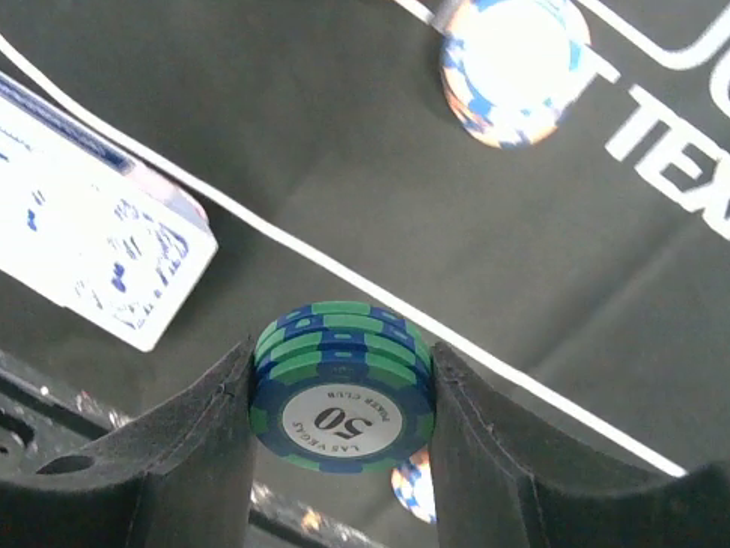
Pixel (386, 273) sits 236 millimetres from the camera.
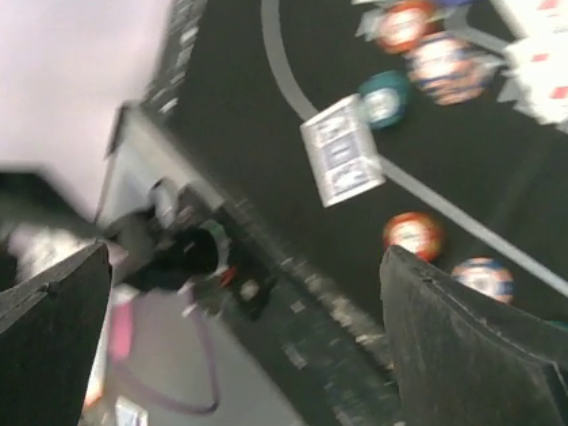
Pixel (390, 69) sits 460 millimetres from the camera.
